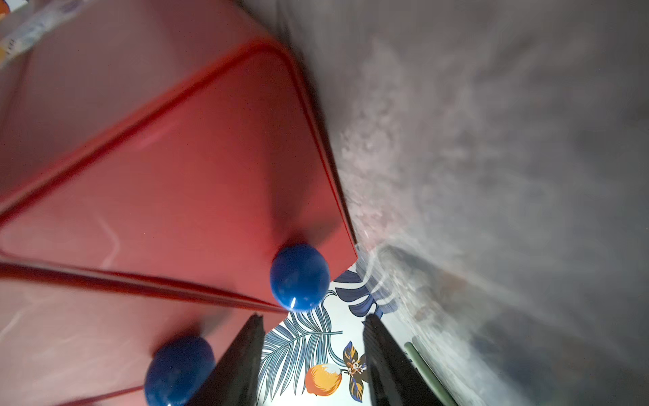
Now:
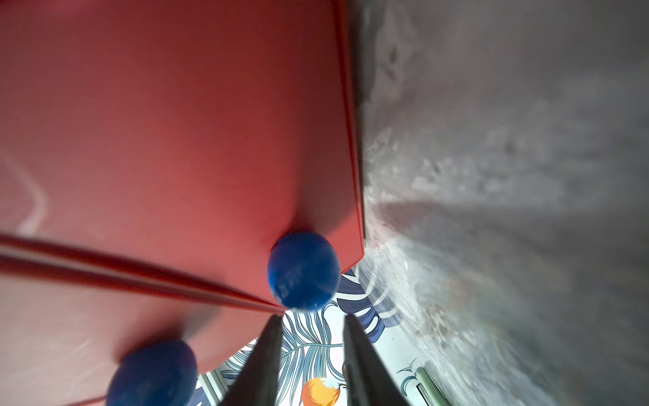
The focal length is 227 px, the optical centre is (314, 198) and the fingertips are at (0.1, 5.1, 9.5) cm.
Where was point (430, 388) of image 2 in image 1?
[416, 359]
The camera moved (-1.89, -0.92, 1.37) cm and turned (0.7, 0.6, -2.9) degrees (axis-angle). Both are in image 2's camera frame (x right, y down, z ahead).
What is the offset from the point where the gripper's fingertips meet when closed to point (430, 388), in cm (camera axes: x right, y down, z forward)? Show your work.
Same point in image 1: (416, 359)
Lens distortion: small
With the camera's turn undone = (416, 359) rotated by (-0.7, -0.6, 2.9) degrees = (406, 367)
Disparity in x = 406 − 430 = -24 px
Pixels from centre = 406 − 314 = 92 px
Depth = (focal length × move right − pixels from centre × move ahead) / disparity = (227 × (-1.89) − 92 × 1.37) / (-24) = (-429.03 − 126.04) / (-24) = -555.07 / (-24) = 23.1 cm
Right of the camera ≈ 11.9 cm
Down from the camera ≈ 18.1 cm
Offset = (right, down, depth) − fingertips = (11.9, 18.1, 23.1) − (0.1, 5.1, 9.5) = (11.8, 13.0, 13.6) cm
Is that point where the fingertips would close? no
